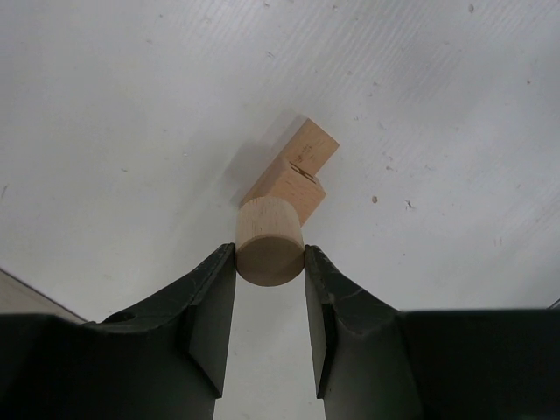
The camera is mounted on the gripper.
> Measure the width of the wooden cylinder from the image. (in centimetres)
Looks like 2.7 centimeters.
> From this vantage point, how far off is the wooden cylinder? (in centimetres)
Roughly 13.4 centimeters.
